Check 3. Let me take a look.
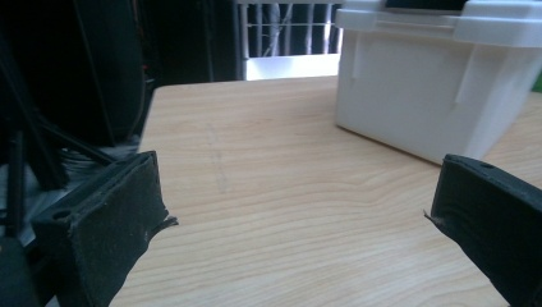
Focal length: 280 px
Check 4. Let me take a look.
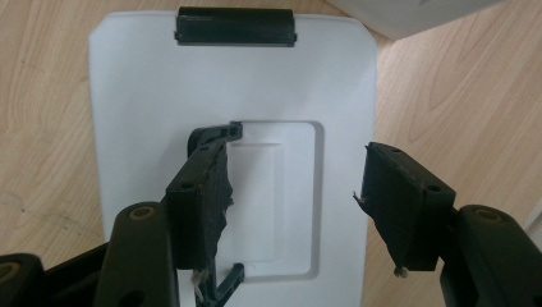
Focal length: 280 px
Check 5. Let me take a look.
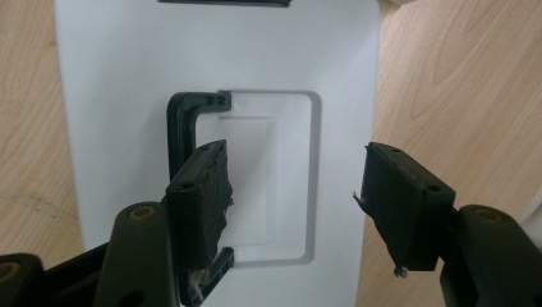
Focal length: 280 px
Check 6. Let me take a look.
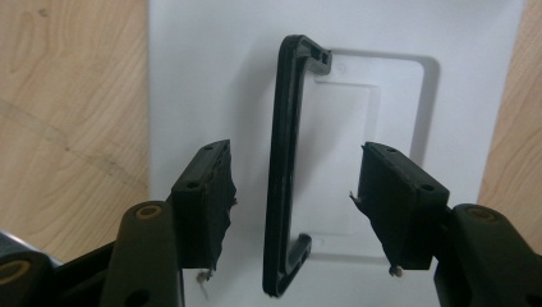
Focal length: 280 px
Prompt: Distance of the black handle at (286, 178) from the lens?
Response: Approximately 111 mm.

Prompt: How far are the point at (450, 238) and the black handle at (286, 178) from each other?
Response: Approximately 58 mm.

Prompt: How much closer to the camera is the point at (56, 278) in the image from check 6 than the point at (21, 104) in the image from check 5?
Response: 109 mm.

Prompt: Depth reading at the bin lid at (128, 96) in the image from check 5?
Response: Approximately 152 mm.

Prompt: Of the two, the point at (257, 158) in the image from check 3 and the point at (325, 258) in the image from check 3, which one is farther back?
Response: The point at (257, 158) in the image from check 3.

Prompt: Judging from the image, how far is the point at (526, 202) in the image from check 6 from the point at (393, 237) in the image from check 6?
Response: Approximately 151 mm.

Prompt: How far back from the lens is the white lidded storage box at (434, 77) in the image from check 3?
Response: Approximately 250 mm.

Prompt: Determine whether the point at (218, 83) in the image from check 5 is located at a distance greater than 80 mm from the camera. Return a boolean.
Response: True

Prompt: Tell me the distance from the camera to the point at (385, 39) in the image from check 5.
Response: Approximately 183 mm.

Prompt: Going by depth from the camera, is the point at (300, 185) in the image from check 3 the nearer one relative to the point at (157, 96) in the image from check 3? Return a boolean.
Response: True

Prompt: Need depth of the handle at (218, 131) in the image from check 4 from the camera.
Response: Approximately 144 mm.

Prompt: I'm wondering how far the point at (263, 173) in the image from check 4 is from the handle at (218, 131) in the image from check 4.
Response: Approximately 52 mm.

